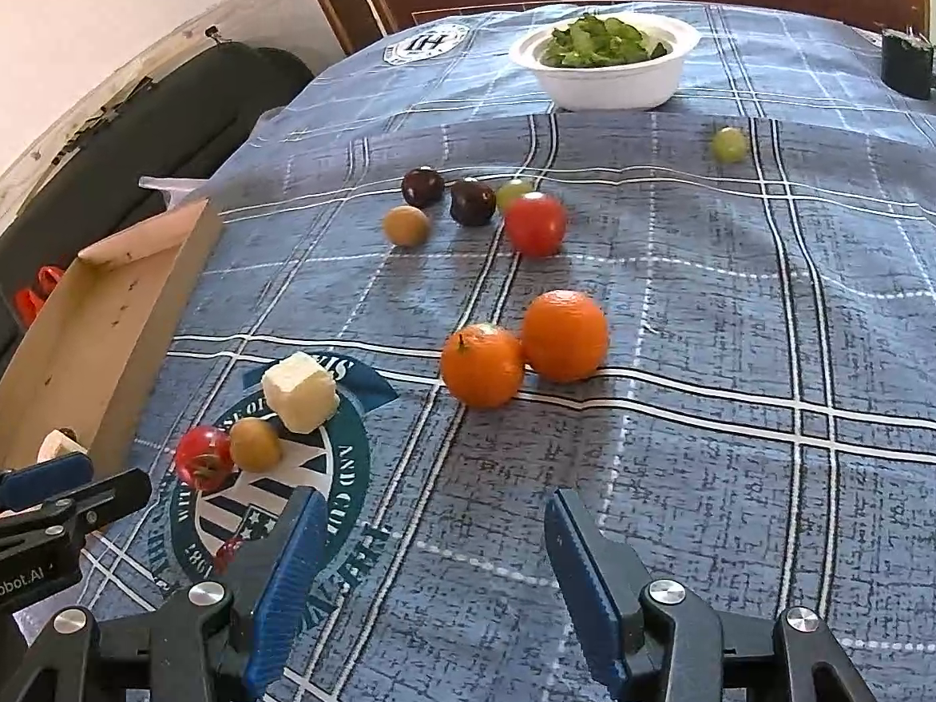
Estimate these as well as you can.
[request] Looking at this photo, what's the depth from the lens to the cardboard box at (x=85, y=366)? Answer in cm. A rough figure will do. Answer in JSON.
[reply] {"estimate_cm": 35}
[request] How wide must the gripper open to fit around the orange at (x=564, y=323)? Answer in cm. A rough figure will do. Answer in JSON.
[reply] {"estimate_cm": 3}
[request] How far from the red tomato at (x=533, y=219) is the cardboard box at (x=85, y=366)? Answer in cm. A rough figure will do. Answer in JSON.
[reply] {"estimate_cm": 38}
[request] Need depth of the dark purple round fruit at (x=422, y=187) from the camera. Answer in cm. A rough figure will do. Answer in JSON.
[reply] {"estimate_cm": 31}
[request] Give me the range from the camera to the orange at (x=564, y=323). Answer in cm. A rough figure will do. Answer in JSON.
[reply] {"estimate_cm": 18}
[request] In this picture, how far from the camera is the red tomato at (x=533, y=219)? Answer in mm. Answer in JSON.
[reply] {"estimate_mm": 236}
